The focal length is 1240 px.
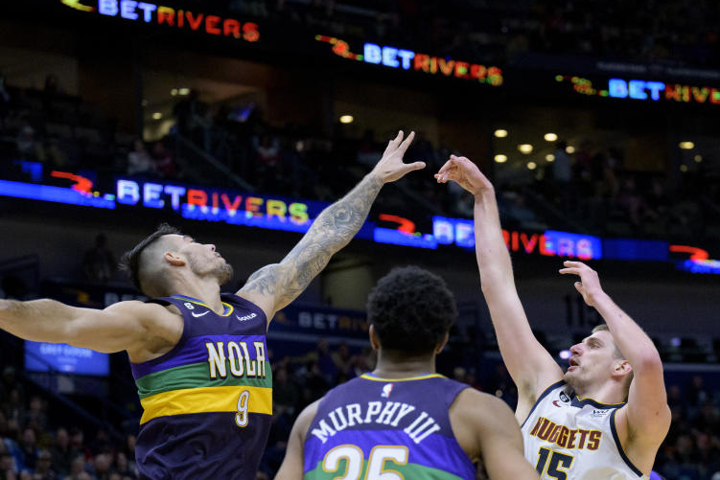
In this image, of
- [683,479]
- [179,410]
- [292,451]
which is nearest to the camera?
[292,451]

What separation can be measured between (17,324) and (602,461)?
2.56 meters

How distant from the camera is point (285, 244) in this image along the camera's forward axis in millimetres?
25372

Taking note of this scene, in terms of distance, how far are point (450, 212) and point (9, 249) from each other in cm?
898

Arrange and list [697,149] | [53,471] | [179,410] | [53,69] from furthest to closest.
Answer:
1. [697,149]
2. [53,69]
3. [53,471]
4. [179,410]

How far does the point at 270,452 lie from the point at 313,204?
23.2 ft

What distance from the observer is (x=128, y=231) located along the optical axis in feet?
80.4

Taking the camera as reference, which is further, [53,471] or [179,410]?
[53,471]

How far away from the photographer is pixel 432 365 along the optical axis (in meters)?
4.02

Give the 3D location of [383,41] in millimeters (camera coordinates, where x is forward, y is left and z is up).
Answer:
(27550, -511, 4416)

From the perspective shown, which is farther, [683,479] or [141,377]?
[683,479]

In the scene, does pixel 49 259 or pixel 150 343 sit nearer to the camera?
pixel 150 343

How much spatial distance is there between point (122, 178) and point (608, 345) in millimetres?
16641

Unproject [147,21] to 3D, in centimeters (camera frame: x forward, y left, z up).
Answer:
(2383, 412, 423)

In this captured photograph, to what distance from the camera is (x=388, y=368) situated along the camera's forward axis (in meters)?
3.96

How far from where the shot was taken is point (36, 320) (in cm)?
472

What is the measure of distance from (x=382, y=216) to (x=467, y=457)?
69.0 ft

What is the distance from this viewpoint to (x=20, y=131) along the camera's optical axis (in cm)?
2095

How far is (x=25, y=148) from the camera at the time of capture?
2064cm

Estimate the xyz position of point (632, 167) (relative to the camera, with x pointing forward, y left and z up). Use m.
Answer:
(33.64, -7.34, 1.97)

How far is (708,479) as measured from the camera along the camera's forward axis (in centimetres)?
2112

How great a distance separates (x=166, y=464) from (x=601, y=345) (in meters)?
2.10

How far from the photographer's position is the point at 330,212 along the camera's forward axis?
656 centimetres
